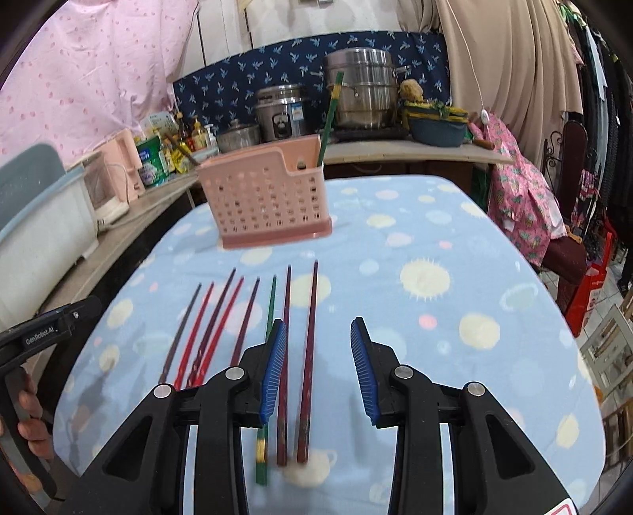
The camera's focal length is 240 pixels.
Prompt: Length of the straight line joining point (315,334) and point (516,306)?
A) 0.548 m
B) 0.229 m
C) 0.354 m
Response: B

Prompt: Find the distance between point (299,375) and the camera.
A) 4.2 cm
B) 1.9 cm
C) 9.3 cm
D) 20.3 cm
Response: D

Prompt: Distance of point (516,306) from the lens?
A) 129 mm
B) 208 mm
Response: B

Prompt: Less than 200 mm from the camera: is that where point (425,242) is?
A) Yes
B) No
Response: B

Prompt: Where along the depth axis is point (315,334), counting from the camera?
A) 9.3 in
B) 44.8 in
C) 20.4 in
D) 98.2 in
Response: A

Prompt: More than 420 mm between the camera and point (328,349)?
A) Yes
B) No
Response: B

